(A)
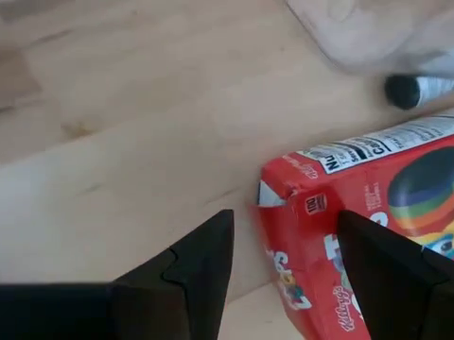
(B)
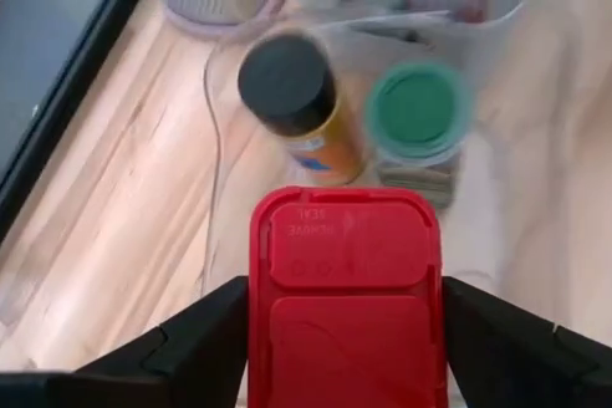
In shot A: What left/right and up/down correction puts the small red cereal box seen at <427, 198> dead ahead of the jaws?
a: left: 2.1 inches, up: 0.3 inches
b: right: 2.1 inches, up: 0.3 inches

b

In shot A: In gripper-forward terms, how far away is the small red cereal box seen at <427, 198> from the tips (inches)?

0.4 inches.

